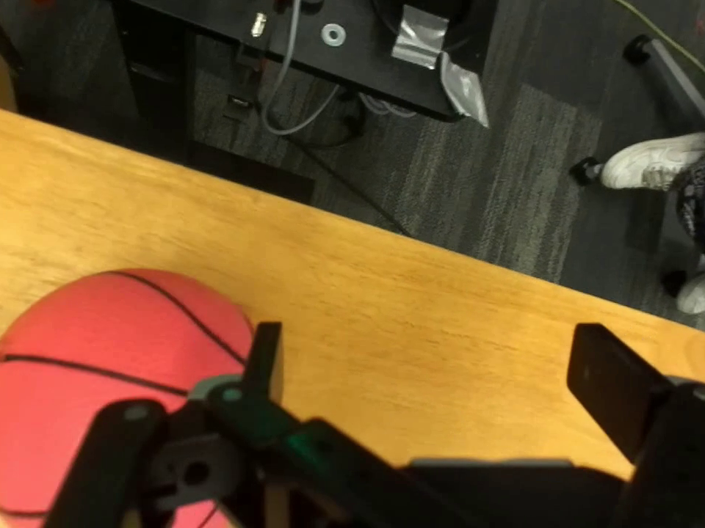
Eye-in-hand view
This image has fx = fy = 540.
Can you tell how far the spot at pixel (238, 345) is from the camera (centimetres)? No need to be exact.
about 20 cm
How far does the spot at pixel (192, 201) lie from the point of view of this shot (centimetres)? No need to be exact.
about 29 cm
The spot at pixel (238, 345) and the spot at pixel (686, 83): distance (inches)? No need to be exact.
about 65 in
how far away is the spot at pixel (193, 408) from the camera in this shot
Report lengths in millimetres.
about 117 mm
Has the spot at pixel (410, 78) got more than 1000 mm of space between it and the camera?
no
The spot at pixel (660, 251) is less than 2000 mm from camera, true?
yes
